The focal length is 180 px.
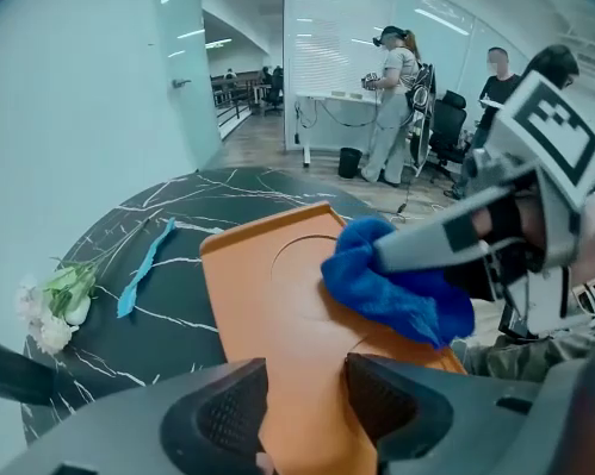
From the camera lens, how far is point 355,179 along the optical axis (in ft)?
5.994

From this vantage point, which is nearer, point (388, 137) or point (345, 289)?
point (345, 289)

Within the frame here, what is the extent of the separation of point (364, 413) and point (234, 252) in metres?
0.137

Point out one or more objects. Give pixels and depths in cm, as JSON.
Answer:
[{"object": "box", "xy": [278, 304], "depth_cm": 11.3}]

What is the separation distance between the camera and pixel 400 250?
0.106m

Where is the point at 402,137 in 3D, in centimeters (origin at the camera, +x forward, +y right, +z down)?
(148.2, 96.8, -97.7)

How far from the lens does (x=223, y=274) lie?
12.2 cm

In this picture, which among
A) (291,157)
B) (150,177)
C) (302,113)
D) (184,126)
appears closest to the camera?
(150,177)

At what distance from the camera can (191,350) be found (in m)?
0.152

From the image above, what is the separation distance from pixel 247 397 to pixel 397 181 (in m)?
2.112

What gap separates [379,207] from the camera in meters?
1.494

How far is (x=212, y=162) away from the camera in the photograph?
2.081 metres

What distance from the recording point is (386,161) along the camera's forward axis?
5.504 ft

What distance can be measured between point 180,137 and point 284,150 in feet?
4.321

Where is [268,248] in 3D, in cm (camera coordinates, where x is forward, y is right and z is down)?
(14.1, -2.3, 0.8)

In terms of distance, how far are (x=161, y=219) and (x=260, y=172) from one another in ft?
0.773

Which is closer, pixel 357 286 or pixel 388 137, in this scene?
pixel 357 286

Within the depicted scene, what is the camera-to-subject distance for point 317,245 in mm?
153
